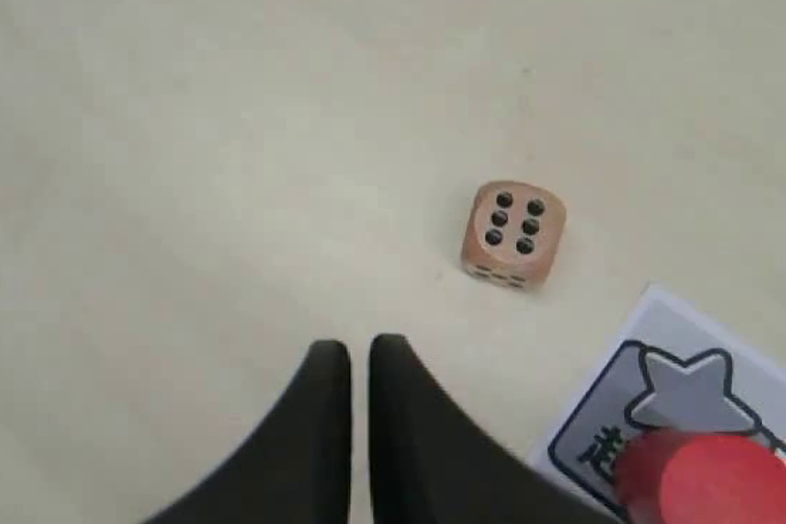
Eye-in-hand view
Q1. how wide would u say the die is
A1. about 1 inch

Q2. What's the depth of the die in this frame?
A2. about 9 inches

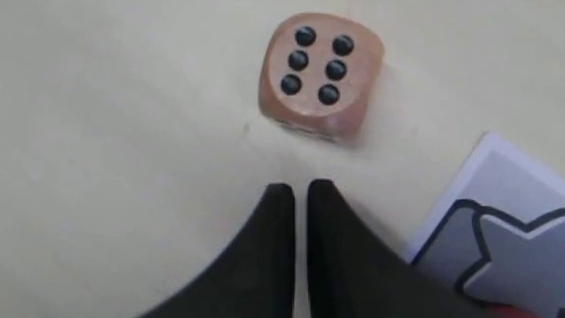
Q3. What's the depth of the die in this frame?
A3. about 5 inches

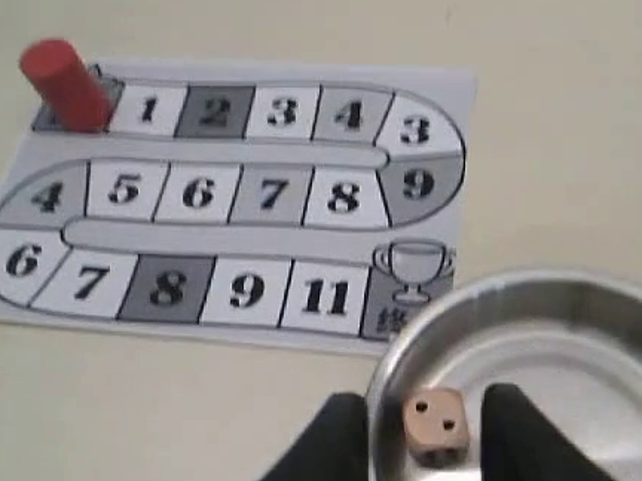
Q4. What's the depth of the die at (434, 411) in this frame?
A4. about 14 inches

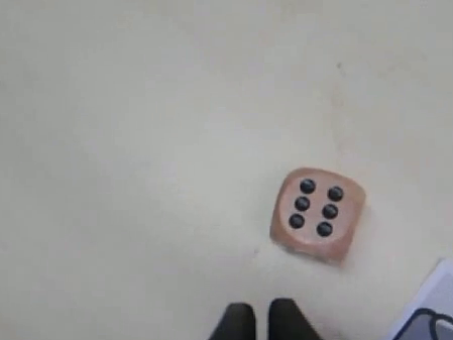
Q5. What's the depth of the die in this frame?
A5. about 7 inches

